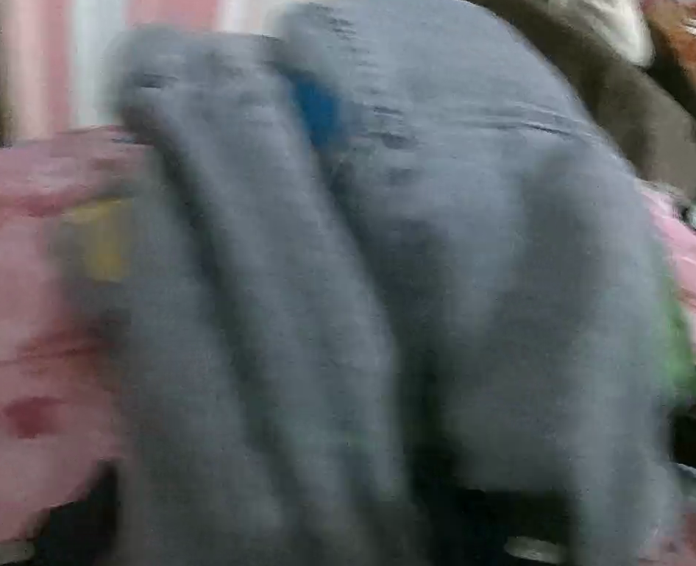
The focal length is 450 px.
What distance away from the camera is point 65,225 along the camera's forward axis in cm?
17.5

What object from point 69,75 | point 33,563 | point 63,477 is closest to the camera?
point 33,563

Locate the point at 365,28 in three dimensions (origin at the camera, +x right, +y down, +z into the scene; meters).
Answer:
(0.012, -0.108, 0.171)

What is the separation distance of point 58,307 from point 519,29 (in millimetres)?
675

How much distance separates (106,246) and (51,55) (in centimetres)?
62.3

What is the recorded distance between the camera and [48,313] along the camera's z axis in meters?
0.139

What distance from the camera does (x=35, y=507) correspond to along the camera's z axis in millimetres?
90

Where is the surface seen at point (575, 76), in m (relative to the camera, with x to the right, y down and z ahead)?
(0.320, -0.287, 0.520)

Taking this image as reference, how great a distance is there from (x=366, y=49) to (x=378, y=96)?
0.032 meters

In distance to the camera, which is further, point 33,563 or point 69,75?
point 69,75

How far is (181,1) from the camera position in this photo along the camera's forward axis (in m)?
0.577

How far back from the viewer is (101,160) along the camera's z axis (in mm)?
221

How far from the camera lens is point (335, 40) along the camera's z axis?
6.45 inches

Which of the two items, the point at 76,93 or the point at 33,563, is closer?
the point at 33,563

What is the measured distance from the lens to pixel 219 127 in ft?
0.451

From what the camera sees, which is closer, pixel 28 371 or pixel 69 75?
pixel 28 371

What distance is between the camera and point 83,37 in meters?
0.529

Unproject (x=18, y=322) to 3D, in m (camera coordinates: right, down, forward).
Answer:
(-0.117, 0.011, 0.132)

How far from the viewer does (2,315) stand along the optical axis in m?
0.131

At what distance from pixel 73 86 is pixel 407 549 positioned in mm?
750

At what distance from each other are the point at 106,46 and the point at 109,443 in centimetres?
67.9

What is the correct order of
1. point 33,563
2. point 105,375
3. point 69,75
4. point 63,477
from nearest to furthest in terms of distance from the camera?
point 33,563
point 63,477
point 105,375
point 69,75

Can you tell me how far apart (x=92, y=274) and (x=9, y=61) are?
628 millimetres
